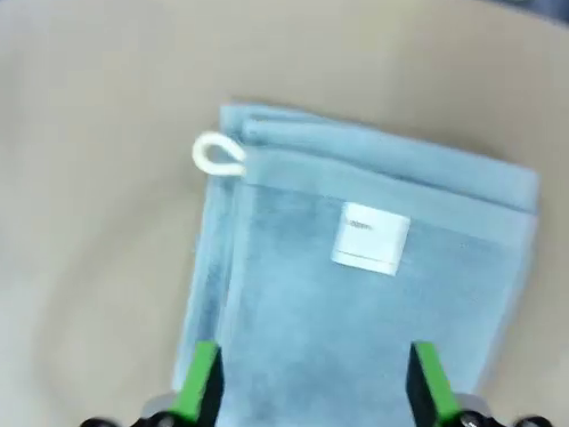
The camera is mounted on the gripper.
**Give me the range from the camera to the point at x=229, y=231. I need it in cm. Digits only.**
23.0

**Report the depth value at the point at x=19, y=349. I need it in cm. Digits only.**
28.3

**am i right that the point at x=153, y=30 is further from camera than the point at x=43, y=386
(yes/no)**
no

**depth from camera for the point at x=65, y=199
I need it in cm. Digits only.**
25.4

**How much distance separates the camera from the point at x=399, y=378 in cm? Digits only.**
21.1

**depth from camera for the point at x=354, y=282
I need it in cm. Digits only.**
21.1

